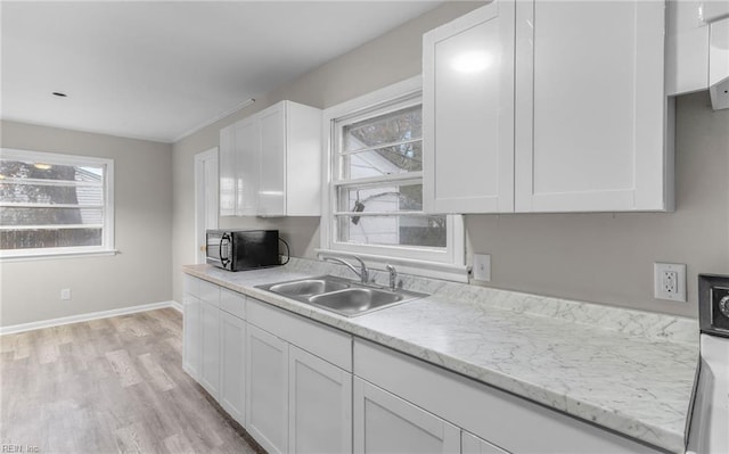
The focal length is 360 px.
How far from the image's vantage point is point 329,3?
1.93 meters

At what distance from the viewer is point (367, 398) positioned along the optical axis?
4.42ft

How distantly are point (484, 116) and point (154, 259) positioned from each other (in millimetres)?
5152

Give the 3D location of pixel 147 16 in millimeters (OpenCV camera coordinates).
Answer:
(-1213, -1178, 1998)

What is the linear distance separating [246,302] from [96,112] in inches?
123

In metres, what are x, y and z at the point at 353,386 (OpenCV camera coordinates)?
(-0.04, 0.63, 1.41)

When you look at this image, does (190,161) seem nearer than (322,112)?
No

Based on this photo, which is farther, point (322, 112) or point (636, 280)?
point (322, 112)

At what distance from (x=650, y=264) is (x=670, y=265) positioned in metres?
0.05

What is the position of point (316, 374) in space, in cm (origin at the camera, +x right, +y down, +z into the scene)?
(-22, 66, 159)

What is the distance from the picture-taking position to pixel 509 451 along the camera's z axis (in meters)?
0.95

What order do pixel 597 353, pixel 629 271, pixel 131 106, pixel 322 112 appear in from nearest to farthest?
pixel 597 353 → pixel 629 271 → pixel 322 112 → pixel 131 106

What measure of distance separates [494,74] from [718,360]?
1.11 m

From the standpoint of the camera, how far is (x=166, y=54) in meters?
2.45

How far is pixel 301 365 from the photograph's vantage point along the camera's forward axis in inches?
66.0

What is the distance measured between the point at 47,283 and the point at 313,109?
13.5 feet

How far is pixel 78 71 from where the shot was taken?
8.87ft

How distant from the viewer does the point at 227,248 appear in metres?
2.73

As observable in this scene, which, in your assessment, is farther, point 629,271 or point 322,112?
point 322,112

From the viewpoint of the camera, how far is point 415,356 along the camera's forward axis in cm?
117

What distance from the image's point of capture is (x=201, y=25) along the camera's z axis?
6.91 feet

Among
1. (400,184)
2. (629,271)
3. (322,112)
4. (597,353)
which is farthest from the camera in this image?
(322,112)

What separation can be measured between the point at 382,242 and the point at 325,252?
1.59 ft
